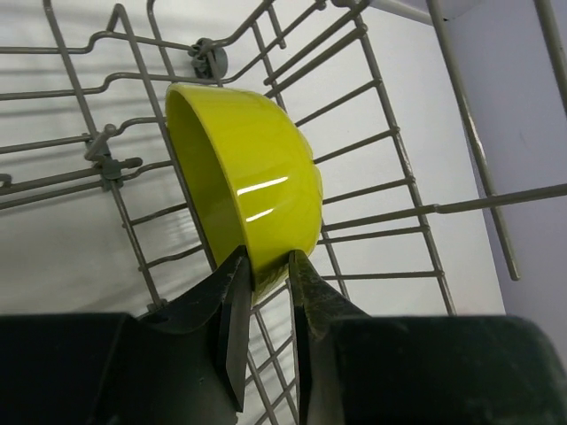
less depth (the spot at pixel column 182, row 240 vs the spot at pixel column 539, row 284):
The spot at pixel column 182, row 240
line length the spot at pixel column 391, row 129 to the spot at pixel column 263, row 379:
8.6 inches
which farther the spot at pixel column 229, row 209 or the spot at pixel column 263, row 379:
The spot at pixel column 263, row 379
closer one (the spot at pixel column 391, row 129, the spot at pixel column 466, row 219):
The spot at pixel column 391, row 129
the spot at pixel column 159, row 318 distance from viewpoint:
3.0 inches
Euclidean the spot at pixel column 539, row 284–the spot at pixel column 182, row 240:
26.9 inches
